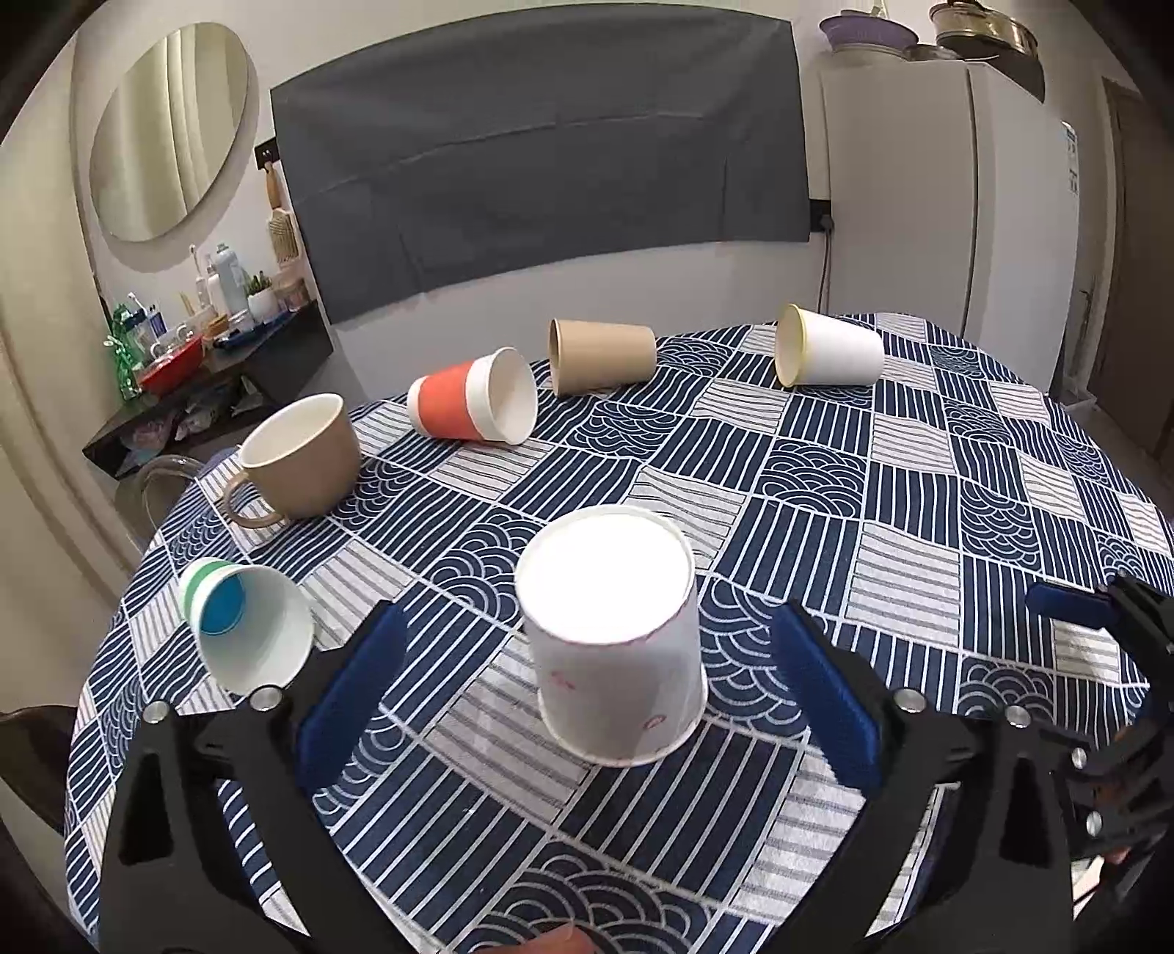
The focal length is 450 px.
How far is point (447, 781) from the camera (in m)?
0.161
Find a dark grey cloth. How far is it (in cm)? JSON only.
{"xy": [495, 144], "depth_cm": 71.1}
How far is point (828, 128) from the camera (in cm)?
74.2
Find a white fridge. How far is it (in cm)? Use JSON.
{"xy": [927, 227], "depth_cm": 59.9}
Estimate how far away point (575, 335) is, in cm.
36.6
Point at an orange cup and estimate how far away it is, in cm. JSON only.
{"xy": [486, 398], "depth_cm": 31.3}
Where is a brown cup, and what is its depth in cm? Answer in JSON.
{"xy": [303, 459], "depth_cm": 27.8}
